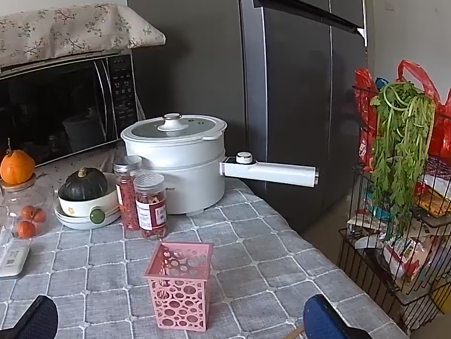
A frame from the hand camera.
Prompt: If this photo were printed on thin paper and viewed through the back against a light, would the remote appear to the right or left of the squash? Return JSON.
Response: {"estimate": "right"}

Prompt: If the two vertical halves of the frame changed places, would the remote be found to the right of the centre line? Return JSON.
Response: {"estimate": "yes"}

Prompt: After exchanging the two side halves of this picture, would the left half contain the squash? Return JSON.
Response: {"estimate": "no"}

